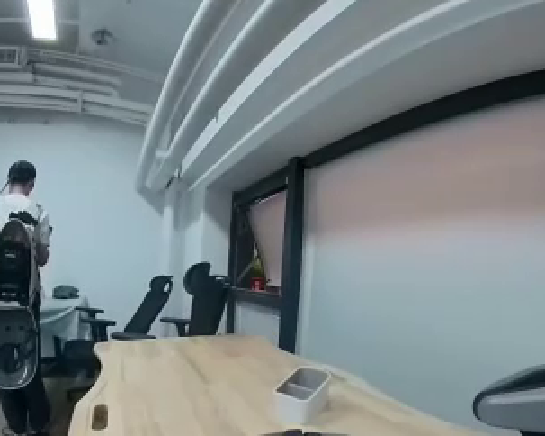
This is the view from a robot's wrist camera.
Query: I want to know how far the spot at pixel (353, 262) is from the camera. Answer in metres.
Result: Somewhere near 1.33 m.
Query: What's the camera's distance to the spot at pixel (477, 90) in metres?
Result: It's 0.90 m away.
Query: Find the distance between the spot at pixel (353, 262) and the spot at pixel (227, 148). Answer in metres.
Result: Around 1.35 m.
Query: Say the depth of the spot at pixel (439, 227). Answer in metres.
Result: I'd say 0.97 m.
